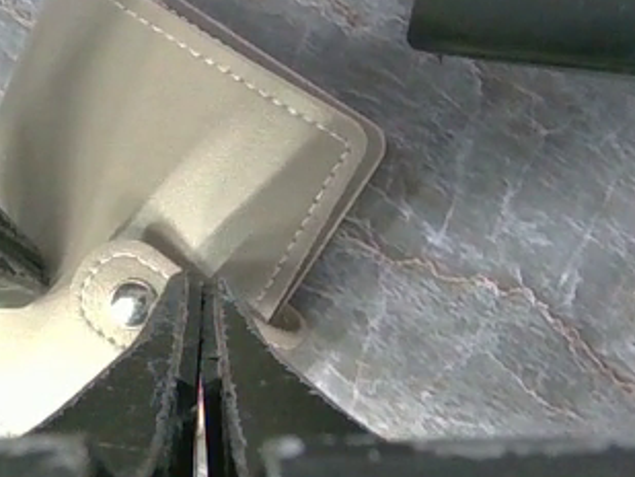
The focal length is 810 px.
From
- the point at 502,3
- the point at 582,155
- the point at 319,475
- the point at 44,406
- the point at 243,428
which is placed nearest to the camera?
the point at 319,475

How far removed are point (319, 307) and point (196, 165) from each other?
0.04 metres

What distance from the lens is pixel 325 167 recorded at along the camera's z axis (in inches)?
6.12

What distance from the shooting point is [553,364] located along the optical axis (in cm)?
16.2

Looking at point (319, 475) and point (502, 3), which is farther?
point (502, 3)

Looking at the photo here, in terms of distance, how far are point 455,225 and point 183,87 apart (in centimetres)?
6.0

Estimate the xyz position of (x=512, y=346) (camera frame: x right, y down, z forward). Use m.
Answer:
(0.037, 0.021, 0.163)

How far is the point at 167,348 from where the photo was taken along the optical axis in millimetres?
106

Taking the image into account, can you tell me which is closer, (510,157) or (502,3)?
(502,3)

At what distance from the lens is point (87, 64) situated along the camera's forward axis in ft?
0.55

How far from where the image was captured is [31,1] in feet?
0.59

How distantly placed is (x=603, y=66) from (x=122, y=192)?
10.6cm

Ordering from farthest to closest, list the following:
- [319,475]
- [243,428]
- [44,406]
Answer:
[44,406] → [243,428] → [319,475]

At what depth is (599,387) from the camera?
16.0 centimetres

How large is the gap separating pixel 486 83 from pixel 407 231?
0.106 feet

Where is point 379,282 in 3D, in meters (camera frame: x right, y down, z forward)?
(0.012, 0.009, 0.168)

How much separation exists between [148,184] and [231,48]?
3.3 cm

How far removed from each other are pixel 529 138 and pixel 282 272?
0.174 ft

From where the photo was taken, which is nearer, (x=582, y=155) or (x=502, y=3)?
(x=502, y=3)

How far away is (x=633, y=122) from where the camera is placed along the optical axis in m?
0.15

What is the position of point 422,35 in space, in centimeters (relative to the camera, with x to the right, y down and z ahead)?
(1.6, -3.1, 12.5)

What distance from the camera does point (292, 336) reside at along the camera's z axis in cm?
17.2

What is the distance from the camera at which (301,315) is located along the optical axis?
174mm
